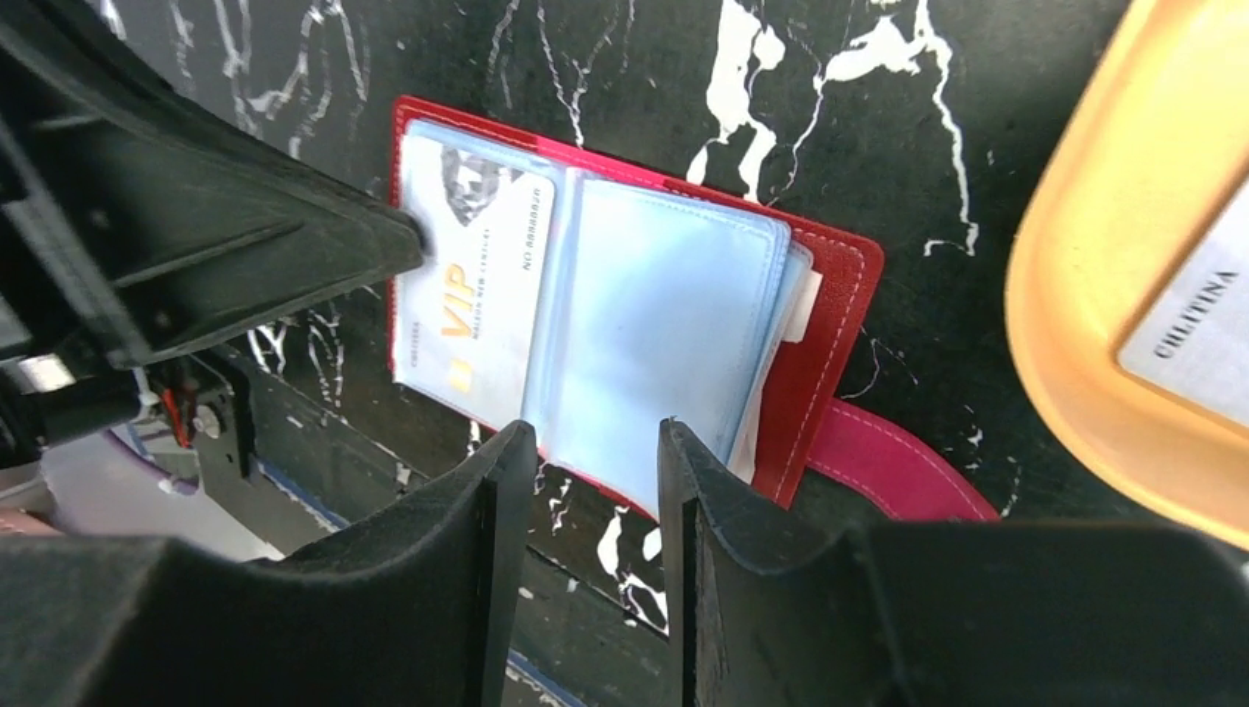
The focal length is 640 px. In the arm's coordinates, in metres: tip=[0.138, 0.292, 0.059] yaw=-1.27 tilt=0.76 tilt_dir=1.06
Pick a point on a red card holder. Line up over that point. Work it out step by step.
Red card holder: pixel (809, 367)
Going straight down, the gripper lands at: (666, 385)
Gap right in the picture ≈ 0.036 m
Gap up in the picture ≈ 0.010 m
Picture right, in the arm's axes = (cos(yaw), sin(yaw)) = (cos(-1.27), sin(-1.27)) = (0.296, -0.955)
Picture up, in the arm's axes = (-sin(yaw), cos(yaw)) = (0.955, 0.296)
Move = gap right * picture right + gap up * picture up = 0.036 * (0.296, -0.955) + 0.010 * (0.955, 0.296) = (0.020, -0.031) m
Goal = tip + move = (0.138, 0.292) + (0.020, -0.031) = (0.158, 0.261) m
Distance to move = sqrt(0.020^2 + (-0.031)^2) = 0.037 m
Lined up before the move (within 0.02 m)? 0.037 >= 0.02, so no
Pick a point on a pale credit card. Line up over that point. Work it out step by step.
Pale credit card: pixel (479, 202)
Going straight down, the gripper lands at: (666, 385)
Gap right in the picture ≈ -0.064 m
Gap up in the picture ≈ 0.046 m
Picture right, in the arm's axes = (cos(yaw), sin(yaw)) = (cos(-1.27), sin(-1.27)) = (0.296, -0.955)
Picture up, in the arm's axes = (-sin(yaw), cos(yaw)) = (0.955, 0.296)
Move = gap right * picture right + gap up * picture up = -0.064 * (0.296, -0.955) + 0.046 * (0.955, 0.296) = (0.025, 0.075) m
Goal = tip + move = (0.138, 0.292) + (0.025, 0.075) = (0.163, 0.367) m
Distance to move = sqrt(0.025^2 + 0.075^2) = 0.079 m
Lined up before the move (within 0.02 m)? 0.079 >= 0.02, so no
